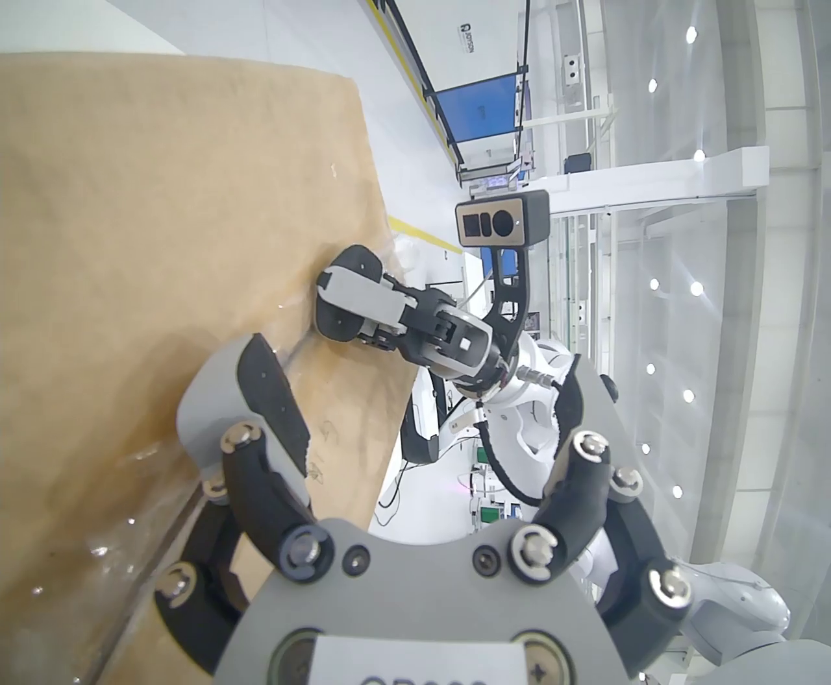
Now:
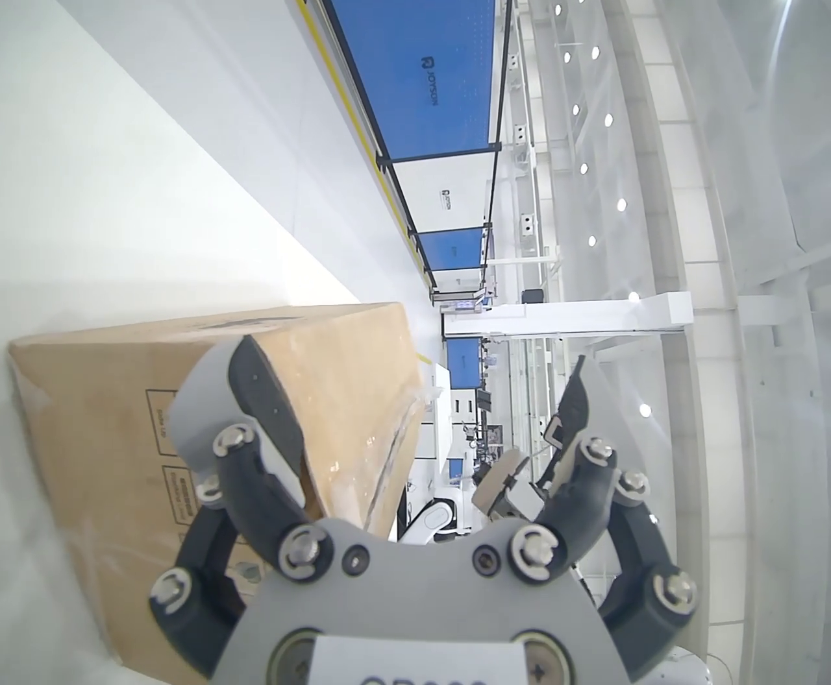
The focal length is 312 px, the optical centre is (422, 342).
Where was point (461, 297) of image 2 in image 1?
[493, 173]
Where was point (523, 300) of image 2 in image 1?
[566, 169]
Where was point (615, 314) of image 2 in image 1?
[675, 179]
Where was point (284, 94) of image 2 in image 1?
out of view
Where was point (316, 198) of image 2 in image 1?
[296, 53]
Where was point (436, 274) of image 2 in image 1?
[462, 146]
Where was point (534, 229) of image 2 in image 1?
[580, 76]
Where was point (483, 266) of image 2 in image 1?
[518, 129]
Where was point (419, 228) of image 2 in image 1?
[437, 85]
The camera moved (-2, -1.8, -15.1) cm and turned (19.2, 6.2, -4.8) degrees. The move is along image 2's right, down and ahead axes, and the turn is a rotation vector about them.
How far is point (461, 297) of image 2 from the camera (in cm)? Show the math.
Same point in image 1: (493, 173)
Lens distortion: small
With the camera's turn undone = (493, 173) rotated by (-19.2, -6.2, 4.8) degrees = (460, 297)
Shift in x = 460 - 461 = -1 px, too small to triangulate
Depth ≈ 637.1 cm
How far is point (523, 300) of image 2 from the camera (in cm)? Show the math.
Same point in image 1: (566, 169)
Lens distortion: small
With the camera's turn undone = (566, 169) rotated by (-19.2, -6.2, 4.8) degrees = (522, 301)
Shift in x = 522 - 523 = -1 px, too small to triangulate
Depth ≈ 709.8 cm
